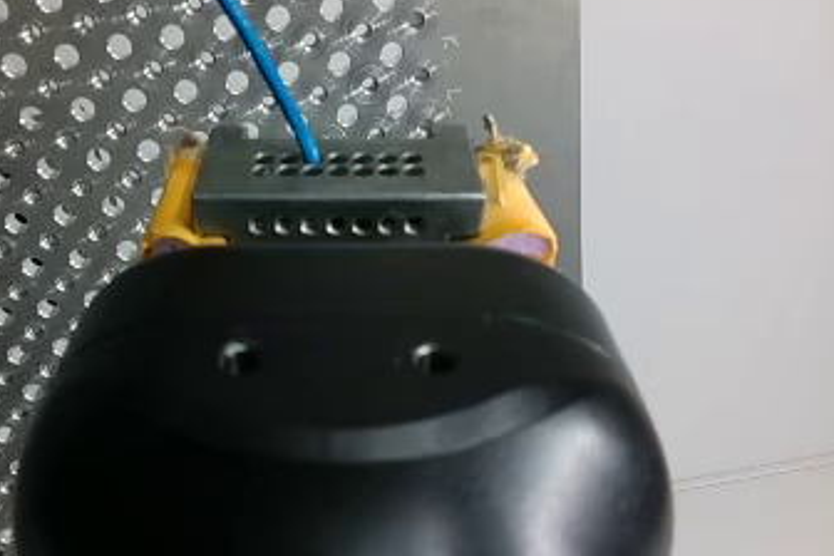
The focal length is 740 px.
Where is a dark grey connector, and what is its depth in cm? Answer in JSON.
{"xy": [333, 182], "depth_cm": 12.2}
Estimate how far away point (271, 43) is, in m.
0.282
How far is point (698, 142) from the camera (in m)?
0.479
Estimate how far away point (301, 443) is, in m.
0.071
